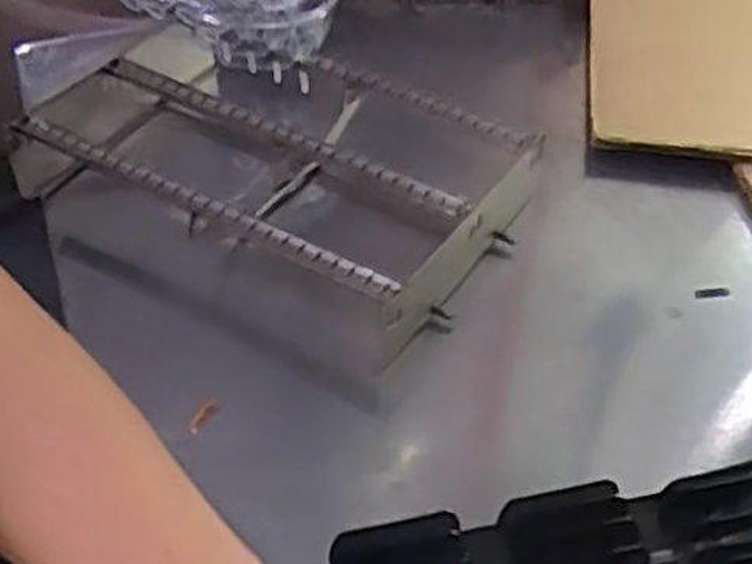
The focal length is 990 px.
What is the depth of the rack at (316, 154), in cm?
71.0
